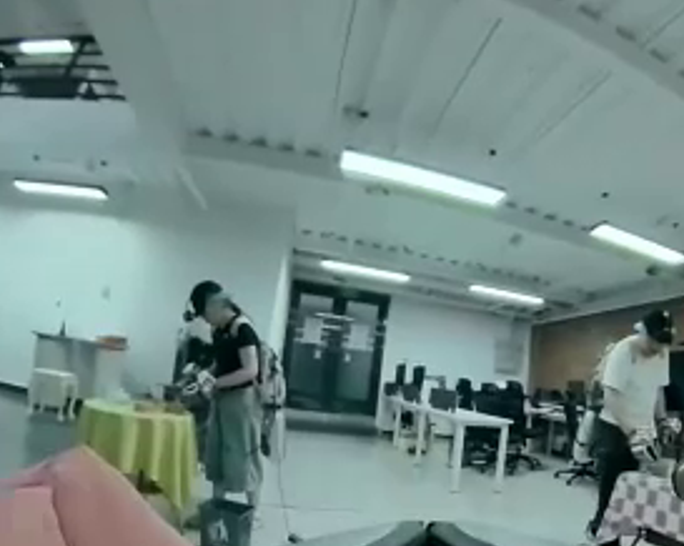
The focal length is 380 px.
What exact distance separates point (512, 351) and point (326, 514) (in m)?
3.455

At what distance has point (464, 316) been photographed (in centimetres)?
476.1

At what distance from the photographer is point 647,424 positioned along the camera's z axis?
165.1 cm

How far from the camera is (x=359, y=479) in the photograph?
10.835 feet

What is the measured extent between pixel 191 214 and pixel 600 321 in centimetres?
528.1

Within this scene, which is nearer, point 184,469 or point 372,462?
point 184,469

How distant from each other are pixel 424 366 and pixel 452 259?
1.448 metres

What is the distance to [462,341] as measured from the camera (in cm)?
467.6

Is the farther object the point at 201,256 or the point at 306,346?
the point at 306,346

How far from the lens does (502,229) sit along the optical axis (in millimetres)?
3969

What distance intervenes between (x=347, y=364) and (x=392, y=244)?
1.669 meters

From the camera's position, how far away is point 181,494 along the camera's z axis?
1756 millimetres

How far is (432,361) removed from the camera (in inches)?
180.26

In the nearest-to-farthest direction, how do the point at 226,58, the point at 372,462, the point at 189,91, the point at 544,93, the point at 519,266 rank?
the point at 544,93 → the point at 226,58 → the point at 189,91 → the point at 372,462 → the point at 519,266

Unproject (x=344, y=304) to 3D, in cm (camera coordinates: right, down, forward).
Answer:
(2.7, 40.4, 497.4)

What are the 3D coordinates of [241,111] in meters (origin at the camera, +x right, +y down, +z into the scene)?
(-0.795, -1.258, 2.951)

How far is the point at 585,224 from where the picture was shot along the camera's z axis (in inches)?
135.81

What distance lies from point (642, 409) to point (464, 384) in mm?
2783

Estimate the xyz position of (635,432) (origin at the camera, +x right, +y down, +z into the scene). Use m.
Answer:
(1.704, 0.902, 1.666)

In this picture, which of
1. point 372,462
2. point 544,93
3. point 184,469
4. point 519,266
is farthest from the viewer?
point 519,266

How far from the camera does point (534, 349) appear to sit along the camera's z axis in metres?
4.768

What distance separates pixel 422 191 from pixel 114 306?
343.0 centimetres

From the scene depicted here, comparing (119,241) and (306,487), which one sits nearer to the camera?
(306,487)
